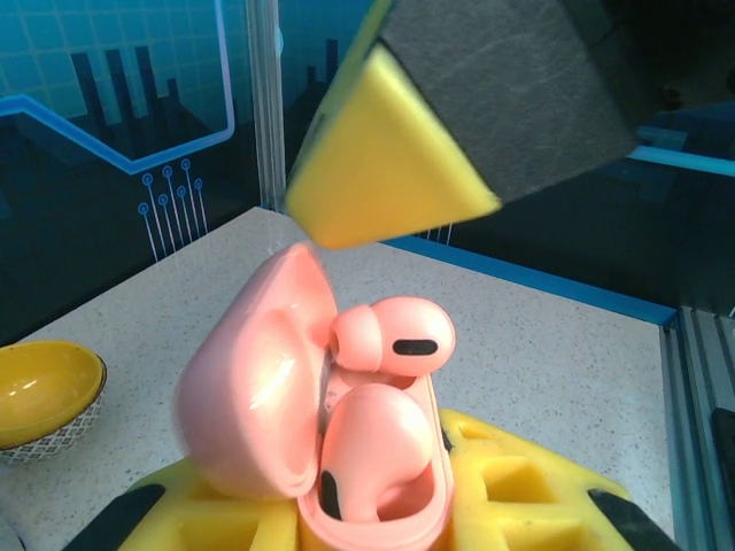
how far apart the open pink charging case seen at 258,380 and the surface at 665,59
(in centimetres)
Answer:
9.7 cm
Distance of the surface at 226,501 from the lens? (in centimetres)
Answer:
6.4 cm
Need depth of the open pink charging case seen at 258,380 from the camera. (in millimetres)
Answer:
59 mm
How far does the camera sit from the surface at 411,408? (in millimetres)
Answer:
66 mm
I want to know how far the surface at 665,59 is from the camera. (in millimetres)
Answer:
88 mm
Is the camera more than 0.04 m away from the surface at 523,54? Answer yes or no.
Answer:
yes
